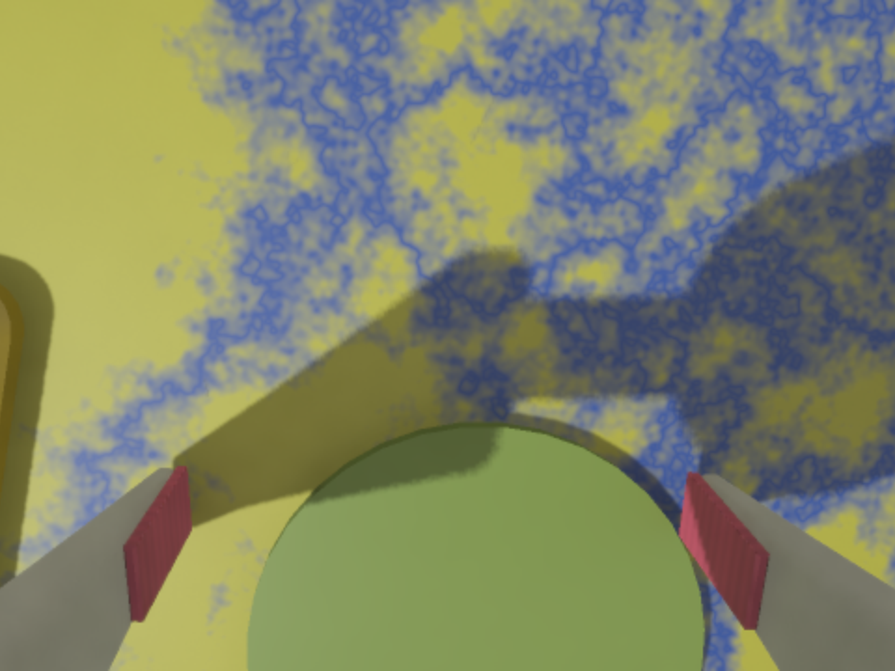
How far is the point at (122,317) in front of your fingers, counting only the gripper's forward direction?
~0.6 centimeters
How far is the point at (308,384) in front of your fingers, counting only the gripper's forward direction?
~0.6 centimeters
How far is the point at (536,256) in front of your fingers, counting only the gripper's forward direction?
~1.1 centimeters
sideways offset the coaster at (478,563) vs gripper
Right by 0.8 centimeters
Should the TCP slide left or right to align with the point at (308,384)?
Left
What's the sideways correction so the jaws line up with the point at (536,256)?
Right by 1.9 centimeters
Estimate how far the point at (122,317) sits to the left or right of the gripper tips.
Left by 5.9 centimeters
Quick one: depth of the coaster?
~13.8 centimeters
